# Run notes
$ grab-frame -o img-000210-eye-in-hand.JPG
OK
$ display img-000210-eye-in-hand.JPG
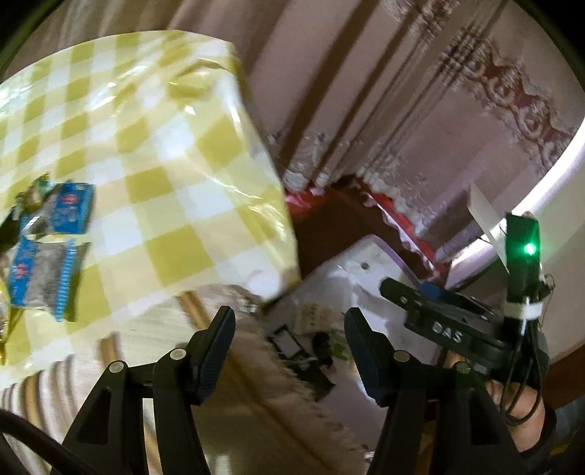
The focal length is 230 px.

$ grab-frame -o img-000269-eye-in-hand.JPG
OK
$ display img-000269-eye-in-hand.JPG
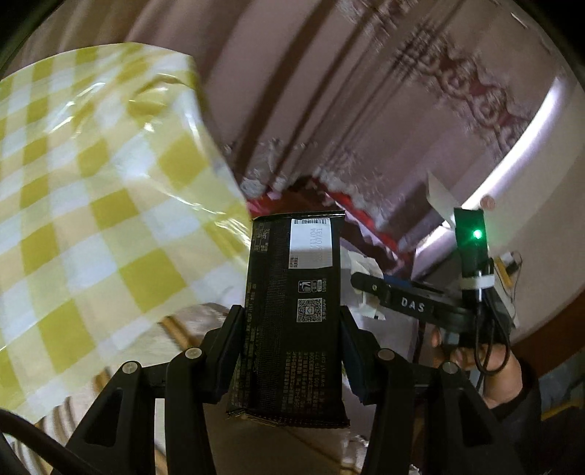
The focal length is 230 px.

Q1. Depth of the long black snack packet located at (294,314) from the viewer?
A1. Approximately 108 millimetres.

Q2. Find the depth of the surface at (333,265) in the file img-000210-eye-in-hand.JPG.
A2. Somewhere near 325 millimetres.

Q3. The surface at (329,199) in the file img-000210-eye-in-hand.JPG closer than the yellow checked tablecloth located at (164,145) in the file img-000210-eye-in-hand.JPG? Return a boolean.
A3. False

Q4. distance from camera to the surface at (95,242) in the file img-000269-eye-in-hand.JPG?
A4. Approximately 176 millimetres.

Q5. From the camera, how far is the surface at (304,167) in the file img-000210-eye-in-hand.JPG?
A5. It's about 1011 millimetres away.

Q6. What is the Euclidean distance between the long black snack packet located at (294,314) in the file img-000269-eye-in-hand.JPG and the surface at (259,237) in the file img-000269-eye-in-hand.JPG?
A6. That's roughly 53 millimetres.

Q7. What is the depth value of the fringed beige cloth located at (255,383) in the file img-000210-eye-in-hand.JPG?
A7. Close to 121 millimetres.

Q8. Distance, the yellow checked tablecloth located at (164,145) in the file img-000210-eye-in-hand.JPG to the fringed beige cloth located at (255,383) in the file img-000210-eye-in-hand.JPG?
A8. Somewhere around 304 millimetres.

